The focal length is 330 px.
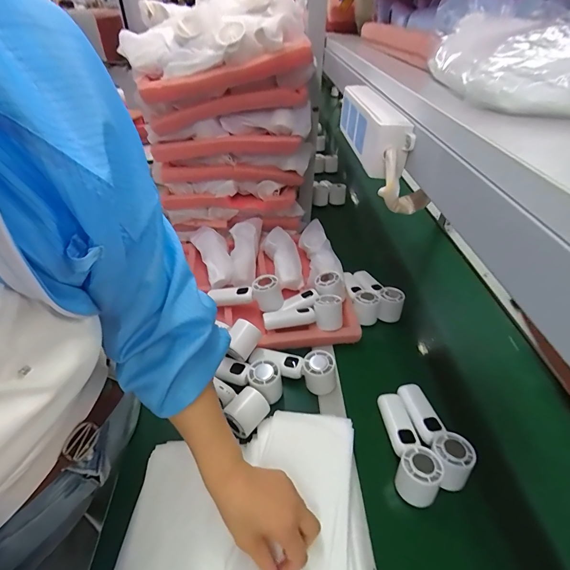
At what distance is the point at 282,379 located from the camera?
1.910ft

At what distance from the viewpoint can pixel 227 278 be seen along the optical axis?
708mm

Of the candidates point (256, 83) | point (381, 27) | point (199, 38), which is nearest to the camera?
point (381, 27)

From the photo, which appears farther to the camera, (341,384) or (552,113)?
(341,384)

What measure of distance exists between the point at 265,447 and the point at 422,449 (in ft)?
0.730

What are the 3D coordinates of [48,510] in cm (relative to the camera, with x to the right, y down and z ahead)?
(-23.7, 22.6, 33.6)

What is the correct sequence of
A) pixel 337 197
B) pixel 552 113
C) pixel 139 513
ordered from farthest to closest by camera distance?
1. pixel 337 197
2. pixel 139 513
3. pixel 552 113

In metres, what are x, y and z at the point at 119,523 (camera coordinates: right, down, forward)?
(-0.213, 0.308, 0.431)

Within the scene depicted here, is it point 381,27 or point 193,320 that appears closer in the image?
point 193,320

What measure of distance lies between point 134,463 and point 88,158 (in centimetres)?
44.8

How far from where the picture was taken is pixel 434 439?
48.6 cm

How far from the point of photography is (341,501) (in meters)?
0.434

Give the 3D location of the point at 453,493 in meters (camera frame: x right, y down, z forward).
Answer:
(0.238, 0.294, 0.472)

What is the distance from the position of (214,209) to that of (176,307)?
0.523m

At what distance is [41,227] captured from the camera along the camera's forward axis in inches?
7.85

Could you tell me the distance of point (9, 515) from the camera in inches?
12.09

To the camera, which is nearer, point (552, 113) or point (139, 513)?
point (552, 113)

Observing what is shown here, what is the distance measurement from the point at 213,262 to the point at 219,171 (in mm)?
214

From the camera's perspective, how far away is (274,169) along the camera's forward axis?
0.768m

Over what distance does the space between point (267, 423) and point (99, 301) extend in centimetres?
33.2

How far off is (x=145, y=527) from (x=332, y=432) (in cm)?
27.2

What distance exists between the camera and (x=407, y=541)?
0.471 metres

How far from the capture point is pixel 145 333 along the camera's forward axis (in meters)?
0.350
